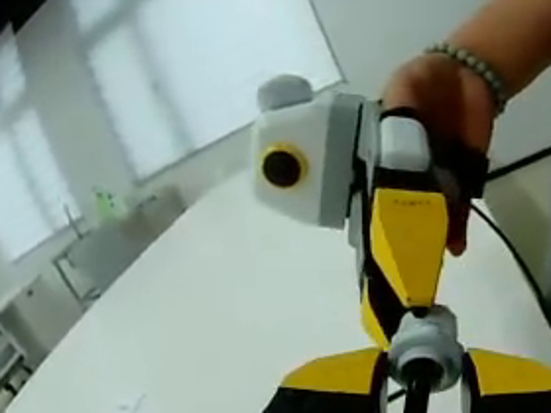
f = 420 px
Q1. Estimate depth: the spot at (144, 63). (Unit: m)
A1. 2.72

Q2. Determine whether the spot at (335, 85) is positioned at a distance of less than 5.4 metres from the camera. Answer yes or no.
A2. Yes

Q3. Which of the spot at (97, 65) and the spot at (323, 295) is at the greater distance from the camera?
A3. spot at (97, 65)

Q4. Report the depth value at the spot at (132, 256). (Unit: m)
A4. 1.86

